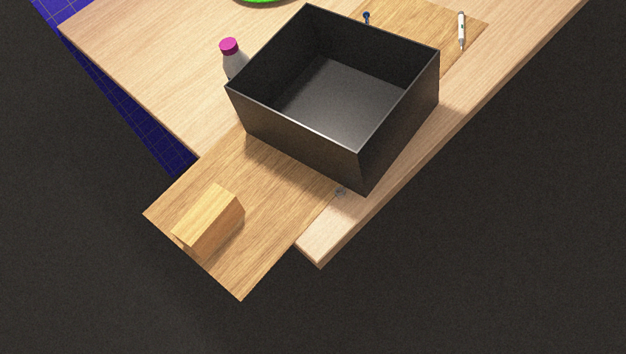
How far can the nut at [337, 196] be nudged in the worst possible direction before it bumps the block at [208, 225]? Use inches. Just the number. 5.7
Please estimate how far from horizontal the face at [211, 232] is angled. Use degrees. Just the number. 90
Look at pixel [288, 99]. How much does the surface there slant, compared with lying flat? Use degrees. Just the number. 0
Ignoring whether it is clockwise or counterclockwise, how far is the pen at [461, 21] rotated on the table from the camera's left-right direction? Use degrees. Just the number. 81
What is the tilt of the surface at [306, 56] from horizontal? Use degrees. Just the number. 90
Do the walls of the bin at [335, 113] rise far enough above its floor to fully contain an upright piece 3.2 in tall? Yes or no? Yes.
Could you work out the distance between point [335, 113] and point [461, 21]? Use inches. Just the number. 11.8
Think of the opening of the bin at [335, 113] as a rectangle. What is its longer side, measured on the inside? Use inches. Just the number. 10.0
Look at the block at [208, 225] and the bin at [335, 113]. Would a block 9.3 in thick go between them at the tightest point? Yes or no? No.
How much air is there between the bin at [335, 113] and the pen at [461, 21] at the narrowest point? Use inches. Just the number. 4.8
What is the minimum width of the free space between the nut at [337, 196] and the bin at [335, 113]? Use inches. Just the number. 0.2
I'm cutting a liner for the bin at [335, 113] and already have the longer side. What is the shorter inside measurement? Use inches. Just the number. 8.3
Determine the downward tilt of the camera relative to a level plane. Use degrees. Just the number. 56
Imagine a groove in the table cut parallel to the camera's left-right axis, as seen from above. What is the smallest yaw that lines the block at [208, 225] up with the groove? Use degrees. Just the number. 52
